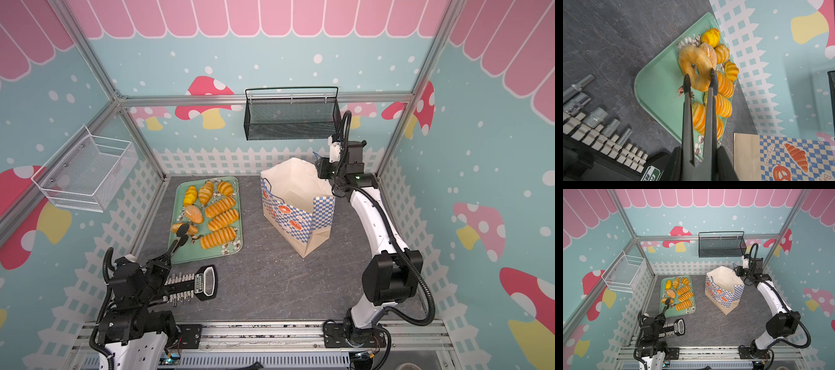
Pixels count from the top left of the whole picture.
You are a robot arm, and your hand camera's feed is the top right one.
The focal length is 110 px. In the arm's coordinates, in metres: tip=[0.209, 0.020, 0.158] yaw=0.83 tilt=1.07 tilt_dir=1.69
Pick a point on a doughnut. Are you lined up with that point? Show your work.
Doughnut: at (697, 65)
Where the gripper would land, going straight down: (628, 139)
Error right in the picture ≈ 0.073 m
Error up in the picture ≈ 0.124 m
Picture right, in the arm's axes = (cos(yaw), sin(yaw)) = (cos(0.83), sin(0.83)) = (0.675, 0.738)
Picture up, in the arm's axes = (-sin(yaw), cos(yaw)) = (-0.738, 0.675)
Move = error right × picture right + error up × picture up = 0.073 × (0.675, 0.738) + 0.124 × (-0.738, 0.675) = (-0.042, 0.138) m
New position = tip + move = (0.209, 0.020) + (-0.042, 0.138) = (0.167, 0.158) m
Length of the move = √((-0.042)² + 0.138²) = 0.144 m
Lined up (within 0.02 m)? 0.144 ≥ 0.02, so no
